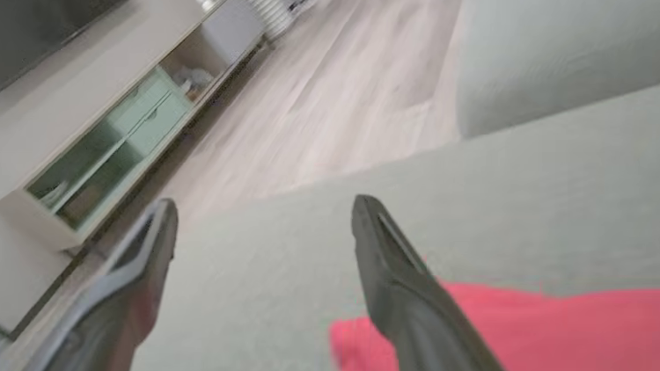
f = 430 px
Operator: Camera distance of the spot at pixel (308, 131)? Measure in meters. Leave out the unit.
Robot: 1.581
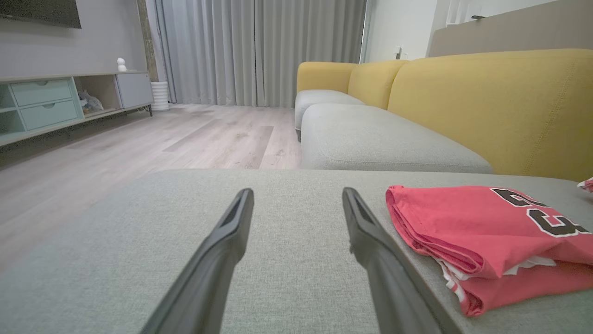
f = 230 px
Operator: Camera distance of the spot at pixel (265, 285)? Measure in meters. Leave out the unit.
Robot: 0.208
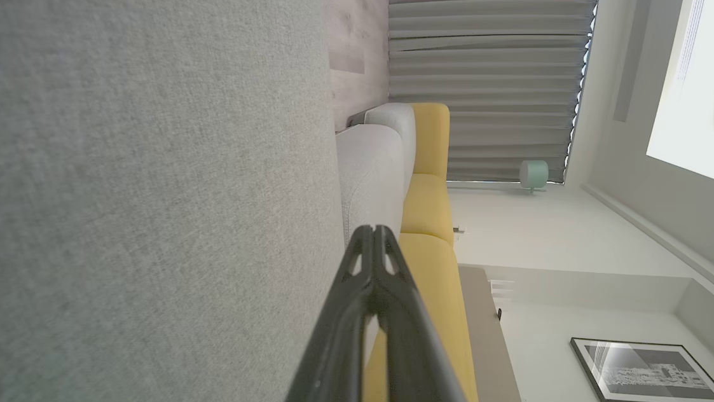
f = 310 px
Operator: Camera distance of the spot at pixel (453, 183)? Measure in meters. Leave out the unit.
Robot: 3.515
